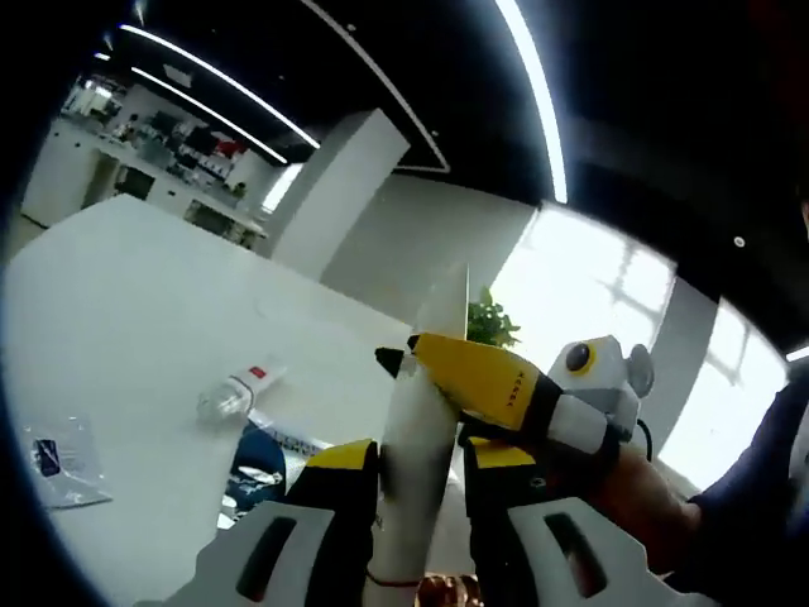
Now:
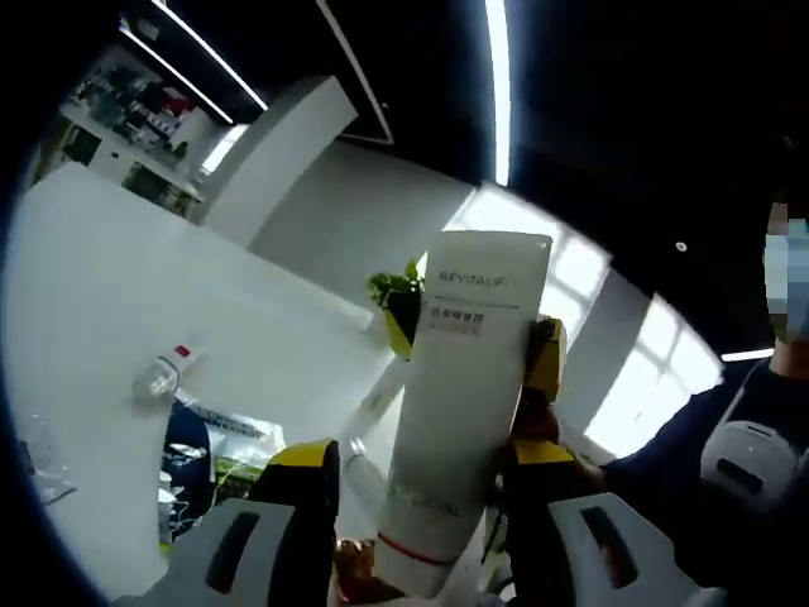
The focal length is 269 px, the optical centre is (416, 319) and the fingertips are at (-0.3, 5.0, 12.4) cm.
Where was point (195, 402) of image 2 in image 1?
[271, 425]
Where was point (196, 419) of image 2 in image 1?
[271, 442]
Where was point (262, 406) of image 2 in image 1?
[346, 433]
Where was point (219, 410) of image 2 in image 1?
[298, 435]
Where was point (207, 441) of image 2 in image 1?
[284, 467]
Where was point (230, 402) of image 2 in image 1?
[312, 428]
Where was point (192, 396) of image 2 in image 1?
[268, 418]
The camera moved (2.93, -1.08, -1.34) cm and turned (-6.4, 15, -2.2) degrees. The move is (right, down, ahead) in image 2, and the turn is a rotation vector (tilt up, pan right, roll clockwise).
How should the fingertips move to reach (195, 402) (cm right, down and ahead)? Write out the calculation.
Same point in image 1: (271, 425)
Lens distortion: too large to triangulate
Estimated depth: about 17.3 cm
Right of the camera: about -20.1 cm
Down from the camera: about 7.5 cm
Offset = (right, down, depth) - fingertips = (-20.1, 7.5, 17.3) - (-0.3, 5.0, 12.4) = (-19.8, 2.5, 4.9) cm
If I closed now, would that point be between the fingertips? no
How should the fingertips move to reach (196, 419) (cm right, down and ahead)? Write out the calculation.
Same point in image 1: (271, 442)
Lens distortion: too large to triangulate
Estimated depth: about 15.8 cm
Right of the camera: about -18.6 cm
Down from the camera: about 8.4 cm
Offset = (right, down, depth) - fingertips = (-18.6, 8.4, 15.8) - (-0.3, 5.0, 12.4) = (-18.3, 3.4, 3.4) cm
If I closed now, would that point be between the fingertips? no
